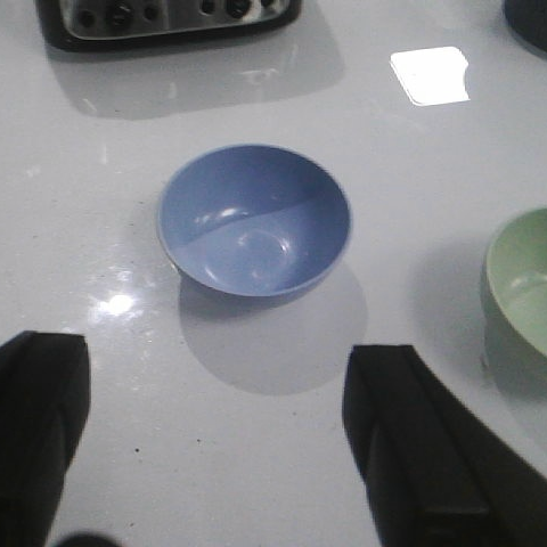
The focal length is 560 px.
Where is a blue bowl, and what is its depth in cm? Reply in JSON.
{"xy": [255, 219], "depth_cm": 44.0}
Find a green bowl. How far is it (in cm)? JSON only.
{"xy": [535, 290], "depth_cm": 40.1}
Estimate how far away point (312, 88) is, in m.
0.546
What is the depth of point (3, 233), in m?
0.441
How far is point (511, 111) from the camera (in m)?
0.526
